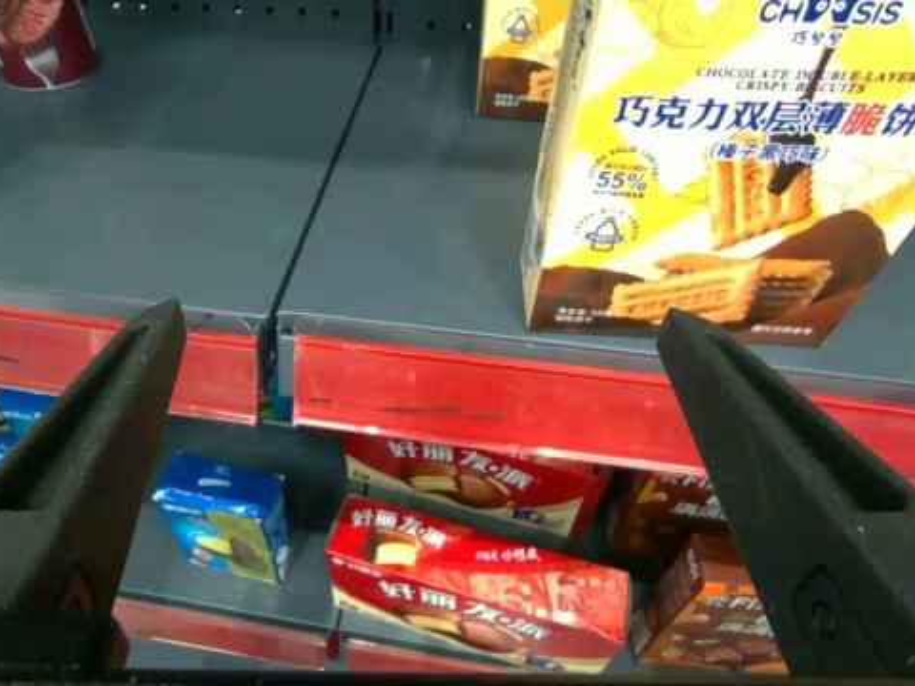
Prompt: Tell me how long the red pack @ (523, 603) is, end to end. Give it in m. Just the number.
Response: 0.242

